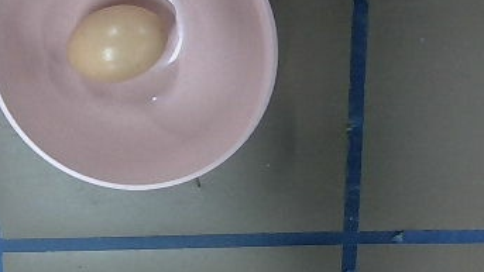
Which of the two, the pink bowl at column 155, row 130 or the egg, is longer in real life?
=> the pink bowl
In the frame, which way do you look from the egg to find the pink bowl at column 155, row 130: down or up?
=> down
In this wrist photo, which way must the egg be shifted sideways to sit at the horizontal centre?
=> right
